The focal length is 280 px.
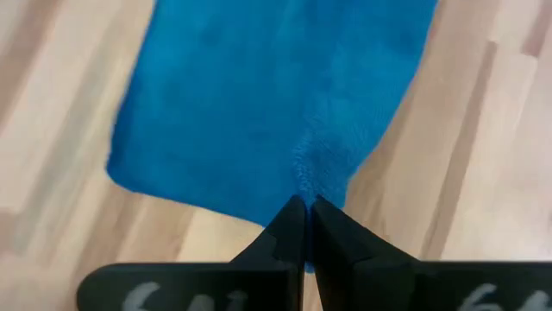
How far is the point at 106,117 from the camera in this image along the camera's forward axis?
234mm

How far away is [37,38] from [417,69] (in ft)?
1.091

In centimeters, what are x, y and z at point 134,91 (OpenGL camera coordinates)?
(-12.2, 5.7, -23.5)

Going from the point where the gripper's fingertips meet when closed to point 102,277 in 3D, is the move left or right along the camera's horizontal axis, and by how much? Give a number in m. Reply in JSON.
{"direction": "left", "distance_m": 0.033}

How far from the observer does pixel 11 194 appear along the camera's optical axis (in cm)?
22.4

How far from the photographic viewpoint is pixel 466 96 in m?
0.245

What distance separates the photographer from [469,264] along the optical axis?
3.5 cm

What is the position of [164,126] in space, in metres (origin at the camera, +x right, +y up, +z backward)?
(-0.095, 0.026, -0.231)

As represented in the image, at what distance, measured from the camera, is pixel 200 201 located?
22.7cm

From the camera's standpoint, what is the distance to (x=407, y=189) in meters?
0.234

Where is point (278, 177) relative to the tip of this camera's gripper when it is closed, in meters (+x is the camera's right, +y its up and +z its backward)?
(-0.010, 0.003, -0.118)

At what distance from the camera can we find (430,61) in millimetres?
248

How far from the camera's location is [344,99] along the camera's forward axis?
235 millimetres

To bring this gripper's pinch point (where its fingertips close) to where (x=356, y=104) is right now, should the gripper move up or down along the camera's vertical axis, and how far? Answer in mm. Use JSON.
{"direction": "up", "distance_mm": 64}

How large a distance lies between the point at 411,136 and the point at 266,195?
0.441 ft

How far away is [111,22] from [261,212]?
21.1cm

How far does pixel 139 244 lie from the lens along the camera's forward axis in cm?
22.3

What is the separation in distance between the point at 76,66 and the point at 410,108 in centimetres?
29.1

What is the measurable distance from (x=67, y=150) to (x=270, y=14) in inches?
8.10

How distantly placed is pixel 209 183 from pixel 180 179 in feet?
0.078

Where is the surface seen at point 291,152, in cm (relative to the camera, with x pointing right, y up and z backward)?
(1.1, 0.5, -22.9)

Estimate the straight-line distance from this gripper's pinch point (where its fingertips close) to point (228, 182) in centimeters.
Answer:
12.9
